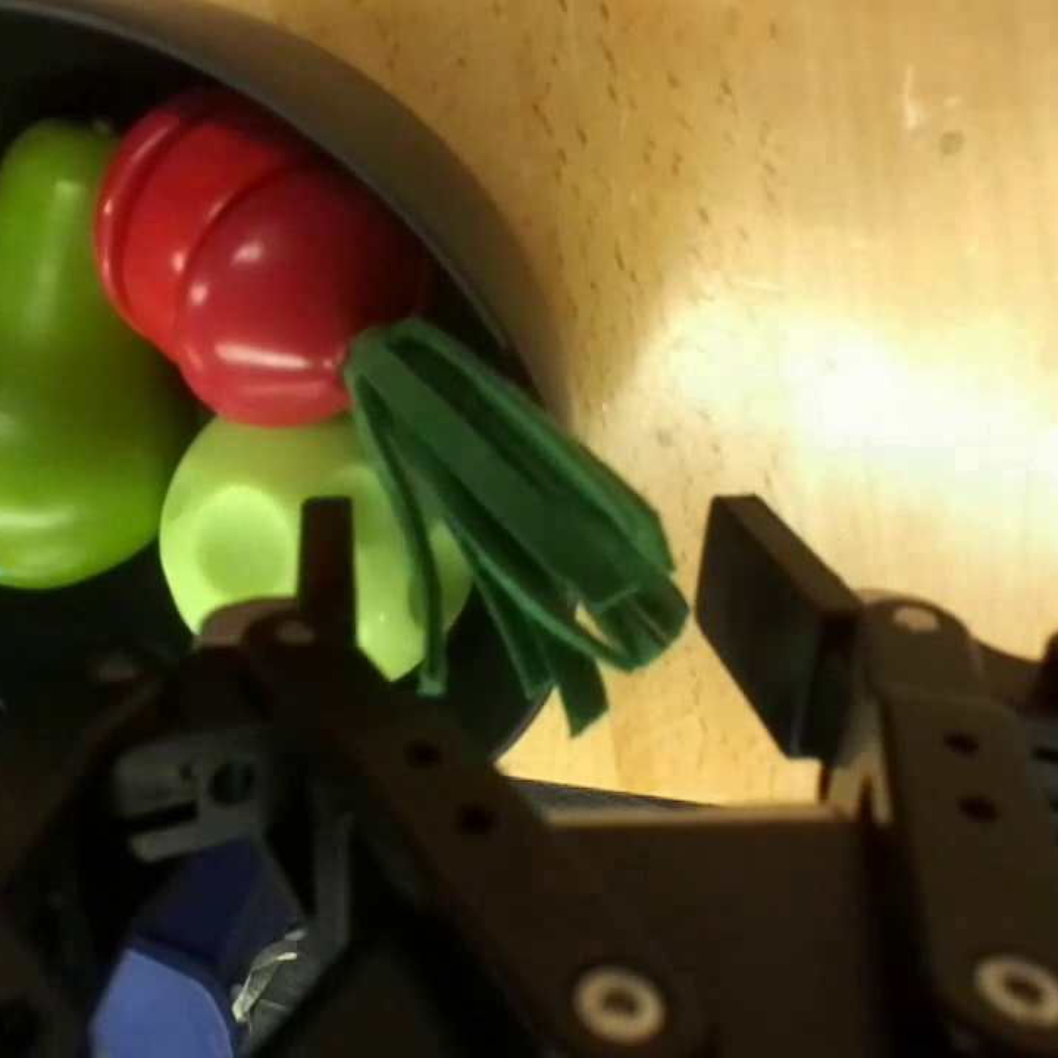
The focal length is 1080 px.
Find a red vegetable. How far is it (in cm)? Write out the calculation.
Location: (259, 259)
Endpoints: (114, 158), (347, 345)
Apparent size = sqrt((347 - 114)^2 + (345 - 158)^2) = 299 px
Actual size: about 4.9 cm
Distance = focal length * actual size / apparent size = 1080 * 4.9 / 299 = 17.7 cm
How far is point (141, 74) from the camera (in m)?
0.195
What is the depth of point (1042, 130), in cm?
16.4
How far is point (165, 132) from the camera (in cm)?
17.3
